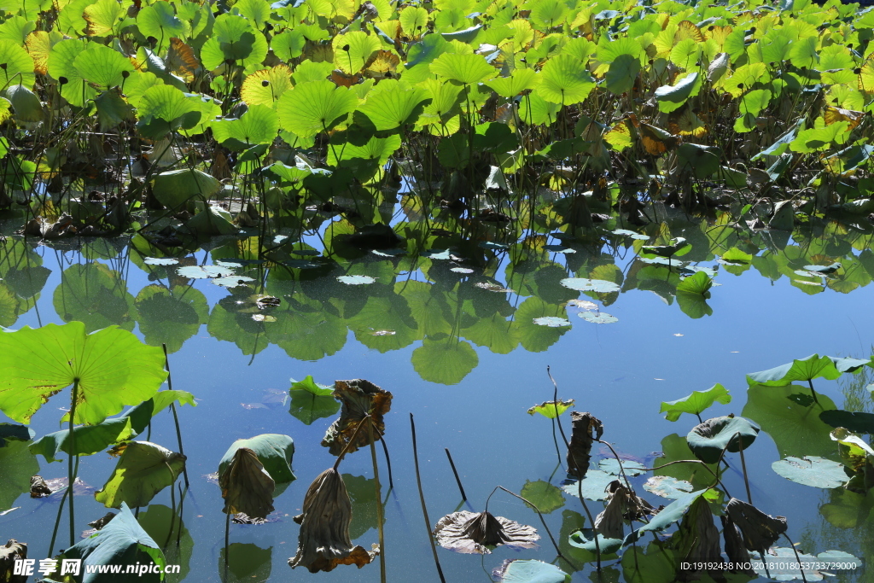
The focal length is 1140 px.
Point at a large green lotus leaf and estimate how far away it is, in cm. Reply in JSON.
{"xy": [109, 428], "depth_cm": 322.8}
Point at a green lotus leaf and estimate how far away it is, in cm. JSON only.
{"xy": [140, 475], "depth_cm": 323.8}
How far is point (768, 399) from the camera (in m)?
4.28
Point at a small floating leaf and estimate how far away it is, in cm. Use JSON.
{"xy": [812, 471], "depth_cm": 360.9}
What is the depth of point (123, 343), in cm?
301.9
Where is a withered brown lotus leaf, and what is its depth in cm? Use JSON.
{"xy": [328, 527], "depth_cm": 299.3}
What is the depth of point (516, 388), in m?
4.29
